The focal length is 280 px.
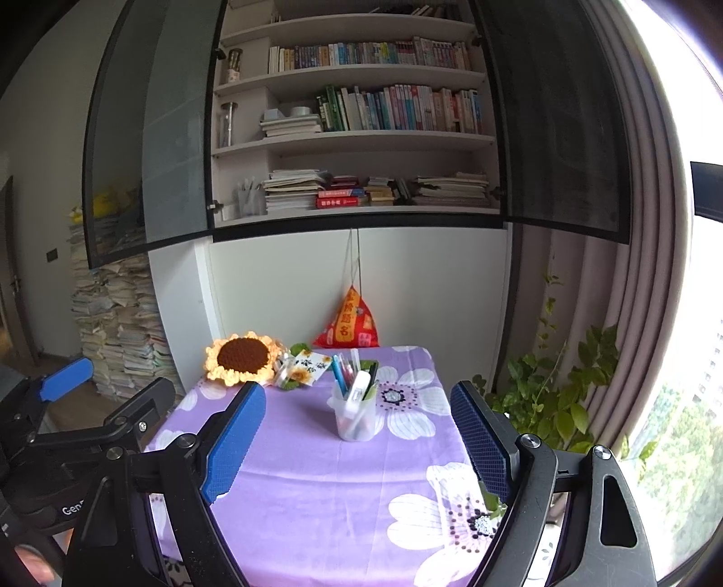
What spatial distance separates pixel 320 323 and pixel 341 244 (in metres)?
0.28

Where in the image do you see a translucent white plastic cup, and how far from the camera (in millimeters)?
(355, 417), 415 millimeters

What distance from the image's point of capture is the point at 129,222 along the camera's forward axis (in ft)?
2.70

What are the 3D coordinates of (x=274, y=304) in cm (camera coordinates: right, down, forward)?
(-29.2, -1.4, 92.6)

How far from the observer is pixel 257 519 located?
28.2 cm

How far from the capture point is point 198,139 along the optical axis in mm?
702

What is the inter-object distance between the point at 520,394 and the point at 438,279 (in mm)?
465

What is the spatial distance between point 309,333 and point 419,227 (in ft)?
1.69

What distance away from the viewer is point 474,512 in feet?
0.91

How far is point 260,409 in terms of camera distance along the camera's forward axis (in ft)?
0.36

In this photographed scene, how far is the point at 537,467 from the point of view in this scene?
6.0cm

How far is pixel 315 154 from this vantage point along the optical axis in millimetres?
1037

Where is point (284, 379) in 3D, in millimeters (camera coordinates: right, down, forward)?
(-159, 151, 565)

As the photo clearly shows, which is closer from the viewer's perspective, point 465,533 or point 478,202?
point 465,533

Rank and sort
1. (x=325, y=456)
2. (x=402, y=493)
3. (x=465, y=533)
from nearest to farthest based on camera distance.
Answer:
(x=465, y=533), (x=402, y=493), (x=325, y=456)

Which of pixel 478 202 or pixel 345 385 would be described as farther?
pixel 478 202

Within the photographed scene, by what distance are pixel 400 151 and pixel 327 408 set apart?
103.2 centimetres

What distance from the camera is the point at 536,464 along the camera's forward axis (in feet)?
0.20
